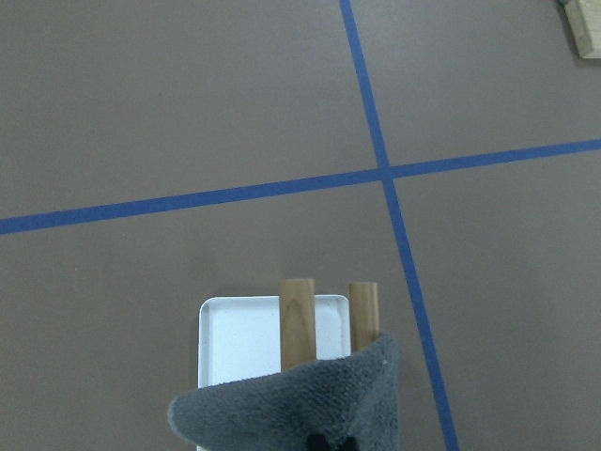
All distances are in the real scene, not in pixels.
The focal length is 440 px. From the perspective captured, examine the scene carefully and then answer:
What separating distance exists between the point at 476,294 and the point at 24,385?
13.67 inches

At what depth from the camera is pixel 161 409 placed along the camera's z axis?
11.68 inches

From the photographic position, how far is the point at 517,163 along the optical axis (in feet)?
1.385

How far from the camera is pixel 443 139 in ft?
1.327

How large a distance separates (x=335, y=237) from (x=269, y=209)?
0.058m

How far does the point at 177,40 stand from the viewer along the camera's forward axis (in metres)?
0.355

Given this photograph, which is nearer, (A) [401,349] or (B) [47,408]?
(B) [47,408]

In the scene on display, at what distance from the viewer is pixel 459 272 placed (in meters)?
0.380

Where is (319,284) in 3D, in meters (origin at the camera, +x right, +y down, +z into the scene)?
(0.015, 0.044, 0.344)

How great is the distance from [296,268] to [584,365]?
0.281 m

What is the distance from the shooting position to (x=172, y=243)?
1.054 feet

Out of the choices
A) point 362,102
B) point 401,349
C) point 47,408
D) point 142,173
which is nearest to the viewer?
point 47,408

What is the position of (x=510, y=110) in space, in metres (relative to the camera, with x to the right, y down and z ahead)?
(0.208, -0.117, 0.433)

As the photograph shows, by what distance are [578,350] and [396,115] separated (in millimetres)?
271

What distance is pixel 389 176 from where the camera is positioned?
381mm

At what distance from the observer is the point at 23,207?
301 millimetres

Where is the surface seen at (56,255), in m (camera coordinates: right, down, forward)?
(-0.168, 0.019, 0.300)

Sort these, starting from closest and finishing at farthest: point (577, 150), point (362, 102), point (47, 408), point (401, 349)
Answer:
point (47, 408) → point (401, 349) → point (362, 102) → point (577, 150)

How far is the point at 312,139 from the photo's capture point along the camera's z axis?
1.211 feet

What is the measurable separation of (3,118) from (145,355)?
19.5cm

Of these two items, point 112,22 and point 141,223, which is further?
point 112,22

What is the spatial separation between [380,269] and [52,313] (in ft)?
0.798

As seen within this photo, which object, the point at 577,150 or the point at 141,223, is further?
the point at 577,150
